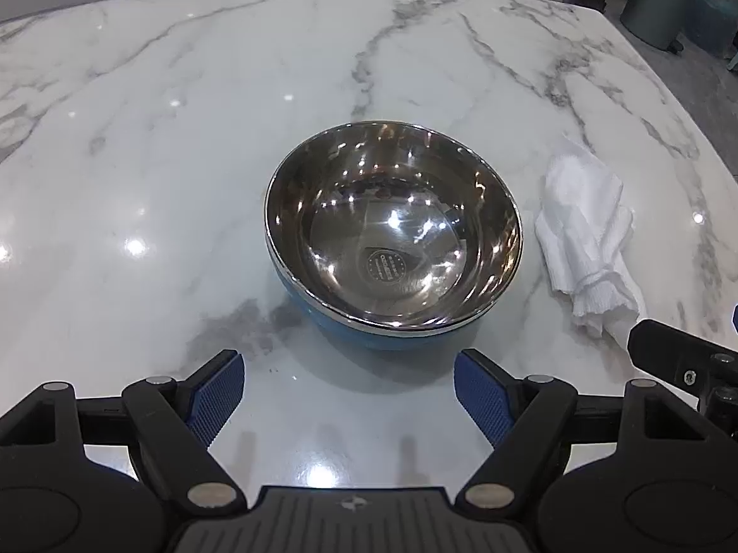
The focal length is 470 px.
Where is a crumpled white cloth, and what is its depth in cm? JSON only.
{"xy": [588, 237], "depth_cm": 28.5}
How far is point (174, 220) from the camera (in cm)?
29.3
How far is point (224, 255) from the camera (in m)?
0.282
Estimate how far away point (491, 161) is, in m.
0.350
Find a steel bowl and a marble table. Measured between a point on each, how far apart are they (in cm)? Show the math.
Steel bowl: at (393, 230), depth ≈ 26.2 cm
Marble table: at (121, 110), depth ≈ 34.9 cm
Offset across the image ≈ 24.0 cm
Depth offset = 34.9 - 26.2 = 8.7 cm
Distance = √(offset across the image² + depth offset²) = √(24.0² + 8.7²) = 25.5 cm
